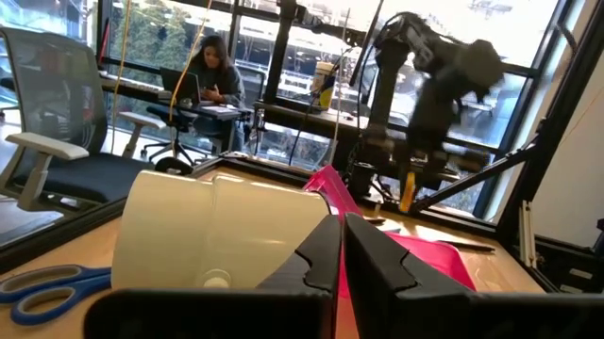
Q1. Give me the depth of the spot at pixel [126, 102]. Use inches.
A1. 86.7 inches

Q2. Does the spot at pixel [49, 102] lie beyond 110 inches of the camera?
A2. no

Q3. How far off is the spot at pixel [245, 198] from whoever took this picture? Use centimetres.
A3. 22.2 centimetres

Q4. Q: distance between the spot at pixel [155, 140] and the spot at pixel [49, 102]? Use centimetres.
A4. 161.0 centimetres

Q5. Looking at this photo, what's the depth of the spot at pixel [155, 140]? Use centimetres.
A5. 280.2 centimetres

